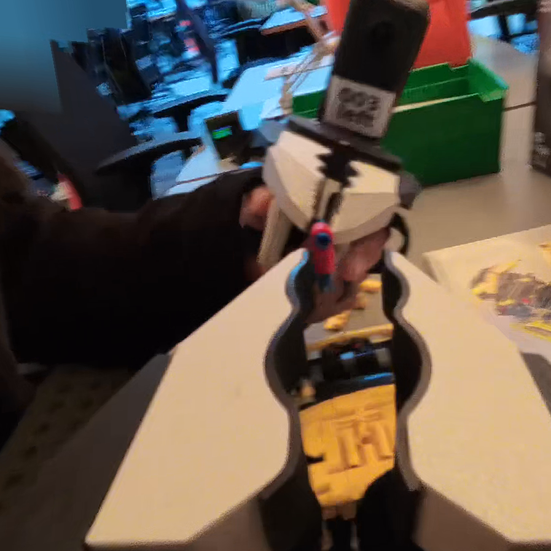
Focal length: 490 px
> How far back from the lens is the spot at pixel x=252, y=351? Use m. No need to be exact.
0.10
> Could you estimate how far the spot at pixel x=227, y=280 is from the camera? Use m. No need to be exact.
0.37
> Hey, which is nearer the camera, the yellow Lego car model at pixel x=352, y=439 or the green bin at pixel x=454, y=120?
yellow Lego car model
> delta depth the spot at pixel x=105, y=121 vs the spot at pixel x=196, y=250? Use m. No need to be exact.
1.09
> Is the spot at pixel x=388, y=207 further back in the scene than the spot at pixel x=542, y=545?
Yes.
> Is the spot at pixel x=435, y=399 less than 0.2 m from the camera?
Yes.
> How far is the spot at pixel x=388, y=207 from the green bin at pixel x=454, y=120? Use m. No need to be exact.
0.41
